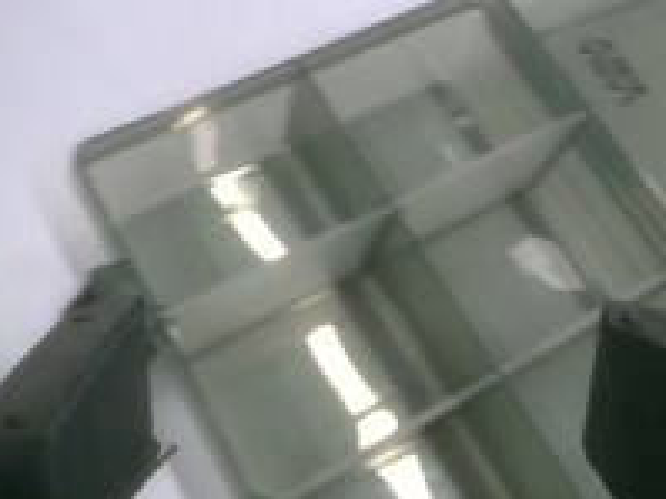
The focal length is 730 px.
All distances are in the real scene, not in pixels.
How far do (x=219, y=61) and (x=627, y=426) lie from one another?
0.187 meters

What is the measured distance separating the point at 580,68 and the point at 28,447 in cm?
22.5

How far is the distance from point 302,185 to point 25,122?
0.287ft

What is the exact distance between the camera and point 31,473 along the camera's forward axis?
6.4cm

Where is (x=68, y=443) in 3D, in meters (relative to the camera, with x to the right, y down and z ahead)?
(-0.026, 0.019, 0.068)

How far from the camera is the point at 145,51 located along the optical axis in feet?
0.782

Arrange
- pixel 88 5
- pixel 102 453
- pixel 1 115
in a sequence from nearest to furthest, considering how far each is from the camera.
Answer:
pixel 102 453 < pixel 1 115 < pixel 88 5

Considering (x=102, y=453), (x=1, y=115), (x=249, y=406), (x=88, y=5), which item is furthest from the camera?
(x=88, y=5)

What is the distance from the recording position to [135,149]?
0.187 metres

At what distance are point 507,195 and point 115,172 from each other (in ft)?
0.383

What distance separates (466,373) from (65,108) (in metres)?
0.145

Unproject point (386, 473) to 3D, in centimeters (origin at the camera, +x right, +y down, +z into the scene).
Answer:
(1.4, 6.1, 19.5)

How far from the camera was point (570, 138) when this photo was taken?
0.679 ft

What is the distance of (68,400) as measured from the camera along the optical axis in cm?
7.0

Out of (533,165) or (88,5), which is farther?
(88,5)

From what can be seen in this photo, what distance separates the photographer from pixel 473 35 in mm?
228

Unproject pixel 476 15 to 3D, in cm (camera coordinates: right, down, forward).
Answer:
(4.2, -6.8, 21.8)

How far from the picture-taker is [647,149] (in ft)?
0.798

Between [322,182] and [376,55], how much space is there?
0.128ft

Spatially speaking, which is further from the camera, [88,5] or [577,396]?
[88,5]

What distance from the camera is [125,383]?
0.283 feet

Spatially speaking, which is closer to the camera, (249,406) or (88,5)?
(249,406)

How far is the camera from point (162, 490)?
7.31 inches
